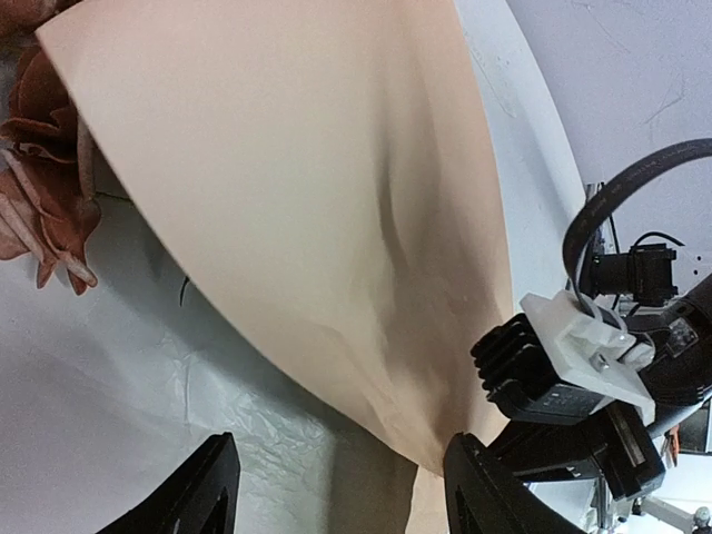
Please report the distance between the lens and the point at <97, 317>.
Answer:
12.5 cm
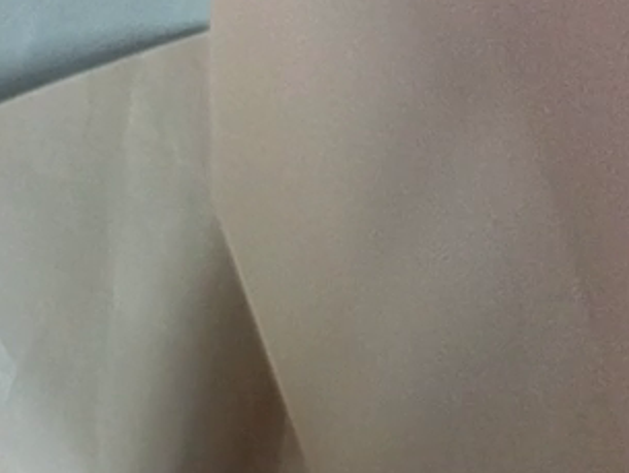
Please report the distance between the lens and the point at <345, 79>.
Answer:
6.9 cm
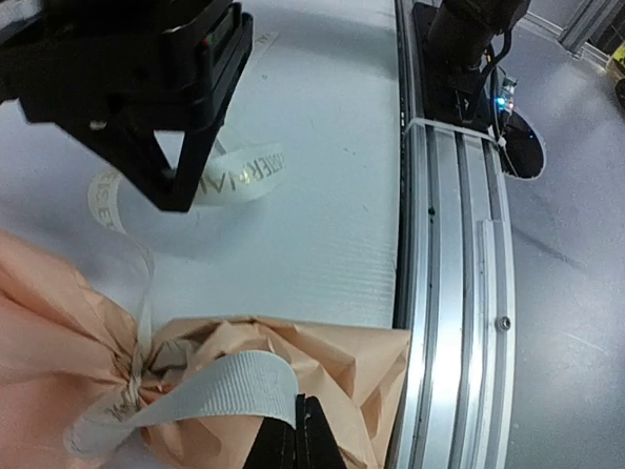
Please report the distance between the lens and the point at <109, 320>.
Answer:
18.0 cm
